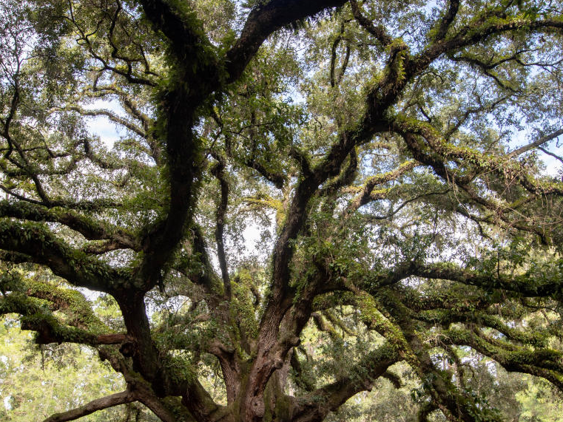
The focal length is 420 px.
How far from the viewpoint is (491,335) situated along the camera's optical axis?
34.8 feet

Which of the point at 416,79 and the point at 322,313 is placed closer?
the point at 416,79

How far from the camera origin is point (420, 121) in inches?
324

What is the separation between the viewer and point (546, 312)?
9791 millimetres

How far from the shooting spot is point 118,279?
260 inches

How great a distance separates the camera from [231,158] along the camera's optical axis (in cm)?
862

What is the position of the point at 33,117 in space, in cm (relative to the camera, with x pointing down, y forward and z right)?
(-201, 905, -539)

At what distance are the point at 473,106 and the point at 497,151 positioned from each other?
64.7 inches

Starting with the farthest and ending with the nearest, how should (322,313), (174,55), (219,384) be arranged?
(219,384) > (322,313) > (174,55)

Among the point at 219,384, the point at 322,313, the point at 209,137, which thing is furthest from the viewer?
the point at 219,384

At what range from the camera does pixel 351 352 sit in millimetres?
10437

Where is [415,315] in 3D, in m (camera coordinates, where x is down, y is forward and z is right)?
(2.18, 8.56, 2.75)

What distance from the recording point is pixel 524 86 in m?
9.68

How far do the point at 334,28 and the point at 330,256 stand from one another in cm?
629

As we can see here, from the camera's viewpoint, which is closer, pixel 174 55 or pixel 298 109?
pixel 174 55

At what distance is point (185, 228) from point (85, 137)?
17.5 feet

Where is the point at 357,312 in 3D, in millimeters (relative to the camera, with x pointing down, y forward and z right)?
(2605, 10566, 1932)

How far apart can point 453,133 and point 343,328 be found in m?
6.38

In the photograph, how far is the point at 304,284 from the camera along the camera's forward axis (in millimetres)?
8093

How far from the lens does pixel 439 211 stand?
935 cm

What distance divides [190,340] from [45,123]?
226 inches

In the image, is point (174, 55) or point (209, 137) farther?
point (209, 137)

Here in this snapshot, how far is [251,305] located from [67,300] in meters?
4.87
